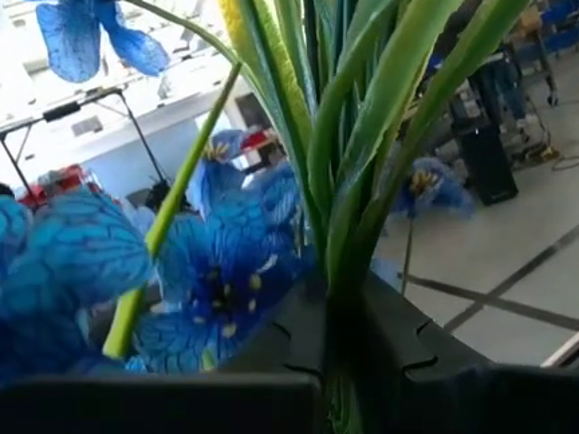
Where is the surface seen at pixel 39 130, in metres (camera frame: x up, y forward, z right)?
(0.654, 3.289, -1.889)

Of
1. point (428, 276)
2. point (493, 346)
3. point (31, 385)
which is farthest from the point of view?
point (428, 276)

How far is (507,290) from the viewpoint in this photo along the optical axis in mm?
2193

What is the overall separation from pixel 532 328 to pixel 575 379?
2.13 meters

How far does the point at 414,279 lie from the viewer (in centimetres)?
274.4

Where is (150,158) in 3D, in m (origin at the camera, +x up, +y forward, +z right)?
(0.494, 3.689, -1.172)

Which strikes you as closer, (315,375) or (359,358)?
(315,375)

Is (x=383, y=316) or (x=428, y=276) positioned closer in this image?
(x=383, y=316)

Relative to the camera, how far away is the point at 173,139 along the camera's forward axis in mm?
3789

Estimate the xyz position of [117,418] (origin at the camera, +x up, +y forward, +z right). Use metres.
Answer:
(-0.016, 0.035, -0.014)

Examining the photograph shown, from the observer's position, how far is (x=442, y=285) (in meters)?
2.50

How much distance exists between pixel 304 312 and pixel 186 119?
156.39 inches

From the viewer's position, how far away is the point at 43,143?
10.837ft

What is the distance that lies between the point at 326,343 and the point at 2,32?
11.974ft

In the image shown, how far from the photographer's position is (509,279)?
2273mm

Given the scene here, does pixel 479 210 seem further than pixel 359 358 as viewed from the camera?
Yes

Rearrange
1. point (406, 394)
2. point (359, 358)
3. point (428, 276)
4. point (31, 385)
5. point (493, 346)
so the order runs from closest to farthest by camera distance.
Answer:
point (31, 385)
point (406, 394)
point (359, 358)
point (493, 346)
point (428, 276)

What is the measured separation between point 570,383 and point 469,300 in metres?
2.43

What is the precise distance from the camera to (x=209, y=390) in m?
0.04

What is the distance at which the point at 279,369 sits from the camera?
0.196 ft

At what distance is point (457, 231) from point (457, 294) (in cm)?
90.7

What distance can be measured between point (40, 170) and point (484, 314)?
3.17m

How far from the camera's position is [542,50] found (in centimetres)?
473.6
